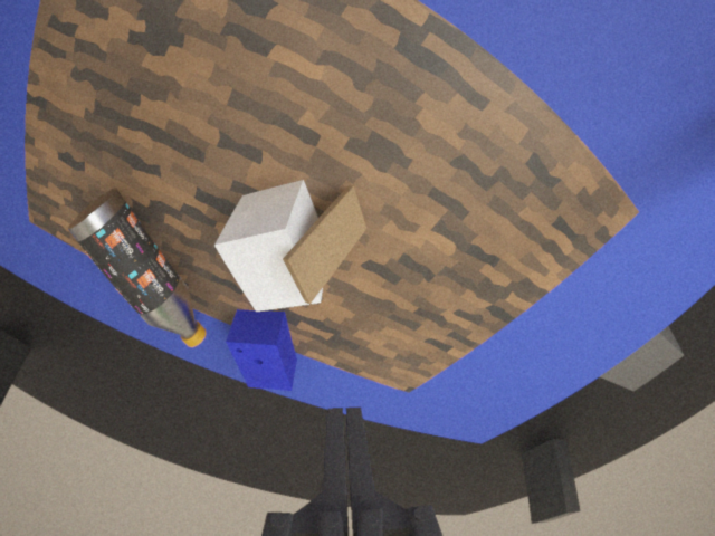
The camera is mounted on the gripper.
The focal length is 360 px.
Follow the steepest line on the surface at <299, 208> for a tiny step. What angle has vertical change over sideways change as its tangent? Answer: 90°
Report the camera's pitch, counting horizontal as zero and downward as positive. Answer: 48°
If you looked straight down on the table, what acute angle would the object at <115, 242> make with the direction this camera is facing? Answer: 21°
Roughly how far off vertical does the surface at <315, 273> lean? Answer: 26°
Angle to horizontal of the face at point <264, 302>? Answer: 0°
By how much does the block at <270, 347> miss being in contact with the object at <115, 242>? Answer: 3.6cm
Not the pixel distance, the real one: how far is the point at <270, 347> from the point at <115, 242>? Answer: 19.0cm
